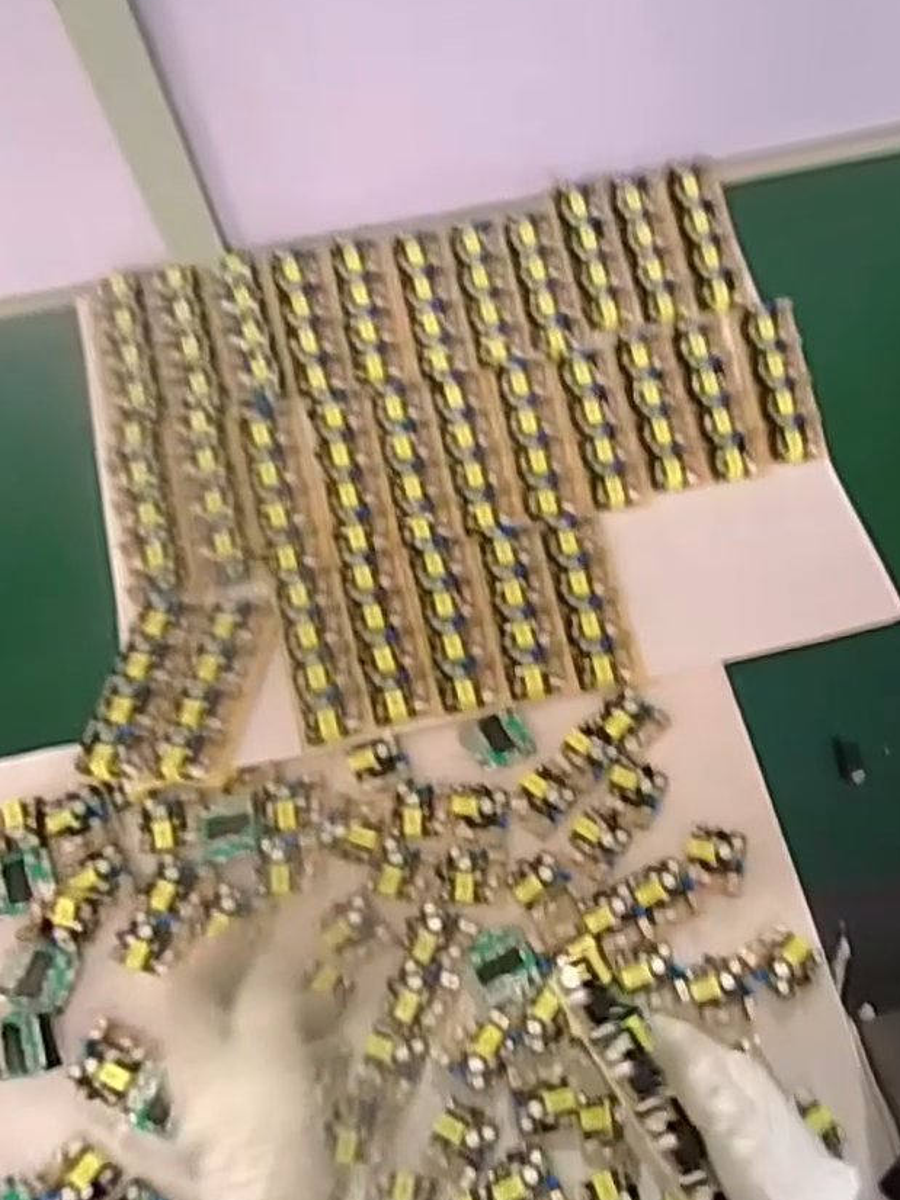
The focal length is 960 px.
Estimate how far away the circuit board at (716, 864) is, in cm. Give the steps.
Edge pixels: (718, 827), (718, 892)
Real span ≈ 3.9 cm
Span in the image = 892 − 827 = 65 px
Depth = focal length × real span ÷ span in the image = 960 × 3.9 ÷ 65 = 57.6 cm
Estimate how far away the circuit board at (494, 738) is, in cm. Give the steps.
Edge pixels: (466, 750), (529, 726)
Real span ≈ 4.2 cm
Span in the image = √((529 − 466)² + (750 − 726)²) = 67 px
Depth = focal length × real span ÷ span in the image = 960 × 4.2 ÷ 67 = 60.2 cm
